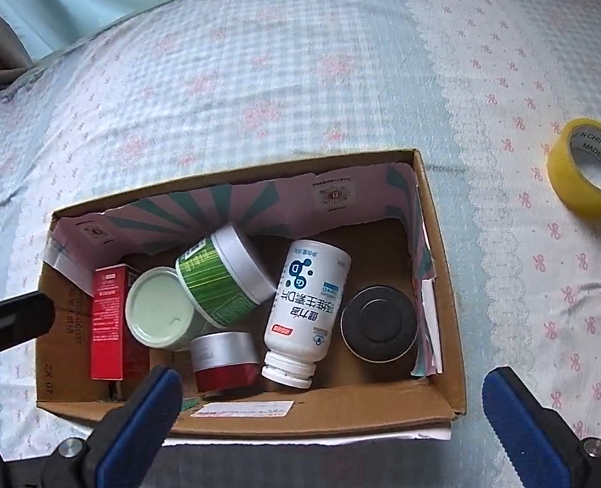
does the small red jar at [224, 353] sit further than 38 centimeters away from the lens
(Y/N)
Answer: N
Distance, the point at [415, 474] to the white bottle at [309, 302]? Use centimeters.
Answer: 16.2 centimeters
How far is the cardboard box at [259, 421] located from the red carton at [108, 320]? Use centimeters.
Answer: 17.9 centimeters
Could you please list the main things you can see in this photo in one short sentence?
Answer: There is an open cardboard box holding a red carton, several jars and a white bottle, with a roll of yellow tape on the patterned cloth beside it.
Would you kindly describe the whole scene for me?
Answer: An open cardboard box sits on a pale cloth with checks and small pink designs, and it holds an assortment of containers. Dark gripper fingers with blue inner faces reach in from the lower edge of the view. A yellow ring-shaped roll lies off to the right.
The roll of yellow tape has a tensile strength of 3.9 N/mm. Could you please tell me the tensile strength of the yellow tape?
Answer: 3.9 N/mm
